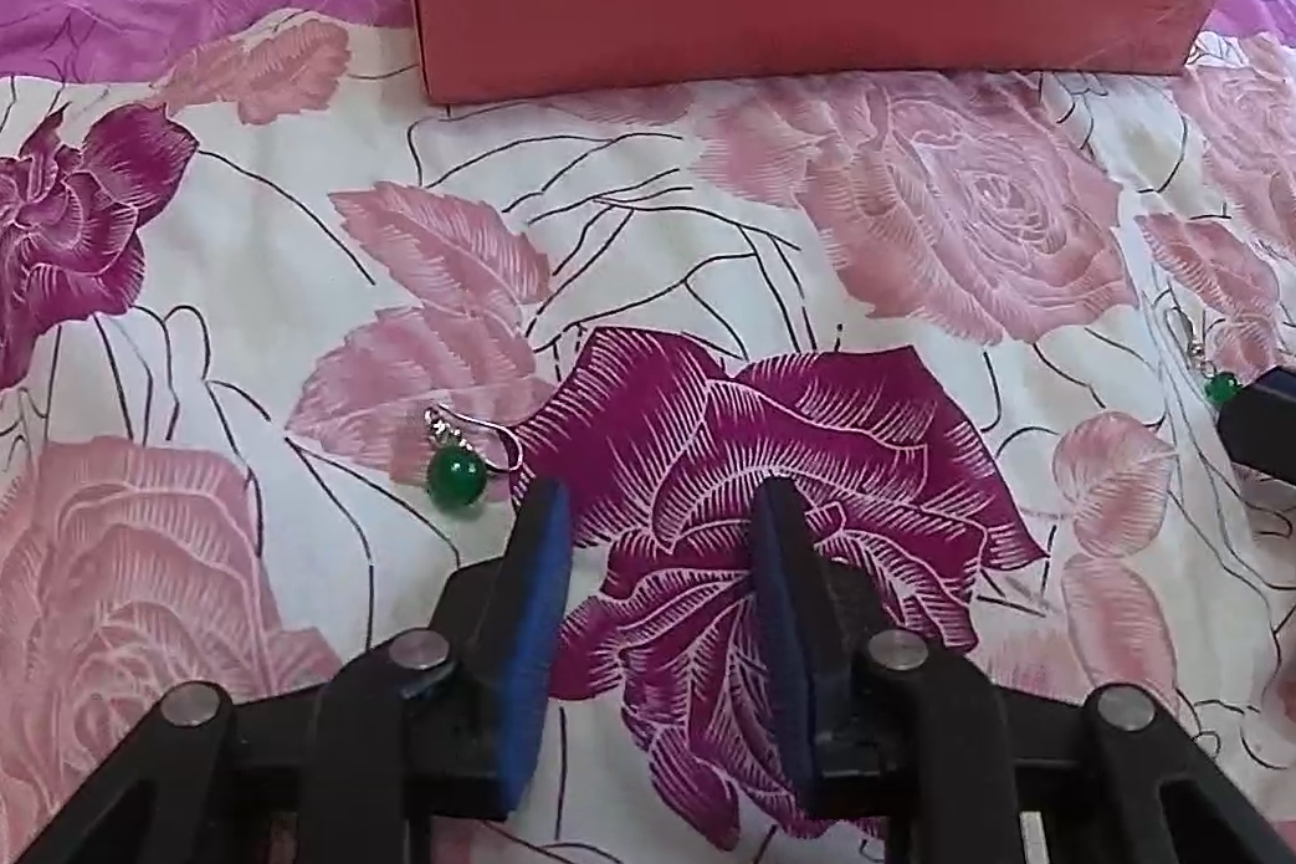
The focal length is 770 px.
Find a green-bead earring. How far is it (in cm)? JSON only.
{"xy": [456, 477], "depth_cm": 11.3}
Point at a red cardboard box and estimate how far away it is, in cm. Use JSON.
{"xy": [526, 5], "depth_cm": 14.8}
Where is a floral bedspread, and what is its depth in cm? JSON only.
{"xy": [91, 248], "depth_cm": 12.2}
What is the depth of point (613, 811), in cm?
8.8
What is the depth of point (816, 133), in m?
0.172
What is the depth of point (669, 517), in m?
0.117
